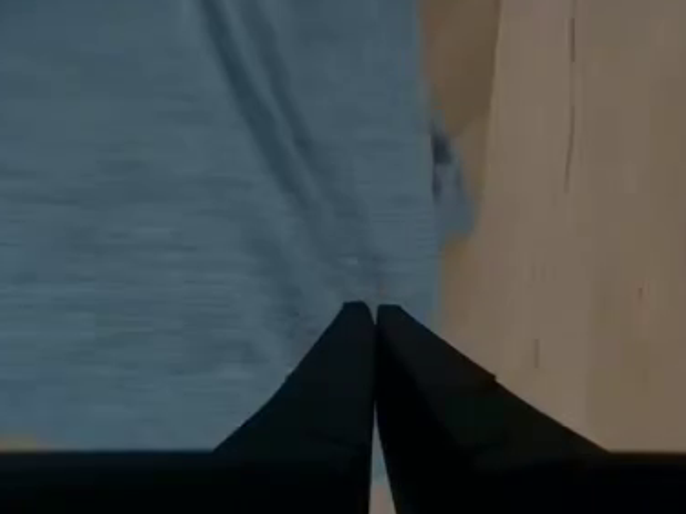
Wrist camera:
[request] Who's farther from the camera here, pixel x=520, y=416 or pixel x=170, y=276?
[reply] Of pixel x=520, y=416 and pixel x=170, y=276, the more distant from the viewpoint is pixel x=170, y=276.
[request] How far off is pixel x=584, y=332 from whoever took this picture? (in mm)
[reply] Looking through the camera, pixel x=584, y=332 is about 207 millimeters away.
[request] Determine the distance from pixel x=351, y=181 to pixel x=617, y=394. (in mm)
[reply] A straight line from pixel x=351, y=181 to pixel x=617, y=394 would be 120 millimeters long.
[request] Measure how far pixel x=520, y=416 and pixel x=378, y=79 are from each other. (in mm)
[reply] The distance from pixel x=520, y=416 to pixel x=378, y=79 is 149 millimeters.
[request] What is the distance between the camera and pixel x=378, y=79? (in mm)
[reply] The camera sees pixel x=378, y=79 at a depth of 194 millimeters.
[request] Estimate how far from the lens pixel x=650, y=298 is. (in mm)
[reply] The distance between the lens and pixel x=650, y=298 is 207 millimeters.
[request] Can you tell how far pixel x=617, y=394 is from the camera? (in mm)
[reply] From where the picture was taken, pixel x=617, y=394 is about 210 millimeters away.
